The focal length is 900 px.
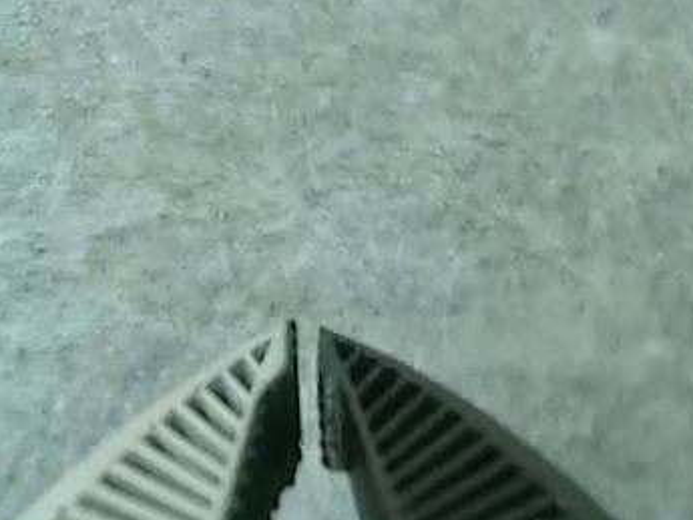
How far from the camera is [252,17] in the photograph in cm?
29.4

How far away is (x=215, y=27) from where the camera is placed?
290mm

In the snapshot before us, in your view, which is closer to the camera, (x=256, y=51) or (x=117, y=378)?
(x=117, y=378)

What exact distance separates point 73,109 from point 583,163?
0.148m

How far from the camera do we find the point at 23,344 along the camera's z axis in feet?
0.714

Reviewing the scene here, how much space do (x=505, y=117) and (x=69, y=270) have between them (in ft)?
0.423

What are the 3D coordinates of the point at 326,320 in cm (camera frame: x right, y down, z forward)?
(-0.5, 1.4, 22.1)

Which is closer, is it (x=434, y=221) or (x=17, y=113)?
(x=434, y=221)

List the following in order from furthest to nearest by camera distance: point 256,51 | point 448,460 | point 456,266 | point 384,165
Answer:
point 256,51, point 384,165, point 456,266, point 448,460

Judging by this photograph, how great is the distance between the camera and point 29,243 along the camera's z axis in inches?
9.30

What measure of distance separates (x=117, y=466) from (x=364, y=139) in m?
0.172

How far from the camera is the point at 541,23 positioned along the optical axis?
293 mm

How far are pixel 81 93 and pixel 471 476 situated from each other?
20.9 centimetres

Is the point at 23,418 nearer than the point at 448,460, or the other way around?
the point at 448,460

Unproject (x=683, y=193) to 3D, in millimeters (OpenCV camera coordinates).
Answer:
(94, -18, 247)

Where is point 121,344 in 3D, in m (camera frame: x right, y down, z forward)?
(-0.052, 0.019, 0.217)

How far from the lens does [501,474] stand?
9.7cm

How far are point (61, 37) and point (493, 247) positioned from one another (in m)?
0.154

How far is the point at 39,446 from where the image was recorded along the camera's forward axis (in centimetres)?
20.2

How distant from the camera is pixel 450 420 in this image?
0.107 metres

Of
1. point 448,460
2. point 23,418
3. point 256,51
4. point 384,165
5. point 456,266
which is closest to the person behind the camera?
point 448,460

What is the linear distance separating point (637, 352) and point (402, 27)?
0.135 m

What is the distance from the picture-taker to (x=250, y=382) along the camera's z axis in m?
0.116
